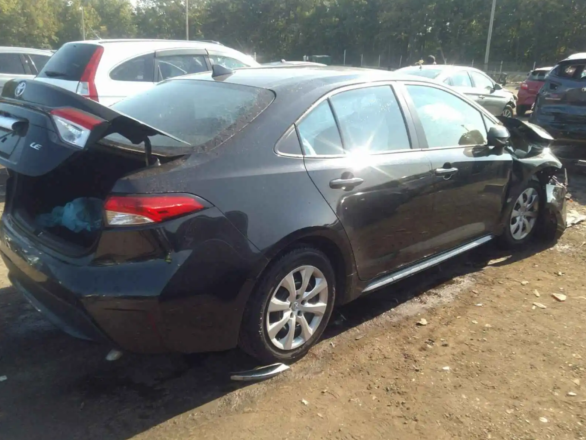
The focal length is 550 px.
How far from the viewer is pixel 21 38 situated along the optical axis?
53.0m

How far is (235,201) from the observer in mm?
2776

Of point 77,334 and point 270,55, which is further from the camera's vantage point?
point 270,55

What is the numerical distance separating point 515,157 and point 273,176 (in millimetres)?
2790

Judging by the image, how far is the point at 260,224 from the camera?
9.33 ft

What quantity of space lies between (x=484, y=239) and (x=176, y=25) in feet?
213

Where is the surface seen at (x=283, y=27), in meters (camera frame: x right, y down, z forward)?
(-1.06, -20.71, 59.57)

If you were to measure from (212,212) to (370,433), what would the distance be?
1360 mm

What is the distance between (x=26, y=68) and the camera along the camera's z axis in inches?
395

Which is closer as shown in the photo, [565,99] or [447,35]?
[565,99]

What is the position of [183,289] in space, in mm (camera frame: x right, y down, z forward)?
(-533, 335, 2624)

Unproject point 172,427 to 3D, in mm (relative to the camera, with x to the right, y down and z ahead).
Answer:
(-604, 1042, 2702)

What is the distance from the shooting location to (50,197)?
3366 mm

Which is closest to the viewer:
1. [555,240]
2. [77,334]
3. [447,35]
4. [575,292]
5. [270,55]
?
[77,334]

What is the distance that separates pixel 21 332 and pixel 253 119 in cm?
206

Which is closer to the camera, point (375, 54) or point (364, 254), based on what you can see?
point (364, 254)

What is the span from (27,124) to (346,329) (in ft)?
7.72

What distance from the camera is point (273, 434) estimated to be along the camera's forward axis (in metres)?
2.69

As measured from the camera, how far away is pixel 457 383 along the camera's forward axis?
318cm

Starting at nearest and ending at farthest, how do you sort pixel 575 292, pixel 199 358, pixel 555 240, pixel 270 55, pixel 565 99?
pixel 199 358 → pixel 575 292 → pixel 555 240 → pixel 565 99 → pixel 270 55

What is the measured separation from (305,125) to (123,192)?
1.19 m

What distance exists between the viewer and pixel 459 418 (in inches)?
113

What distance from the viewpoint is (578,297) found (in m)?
4.38
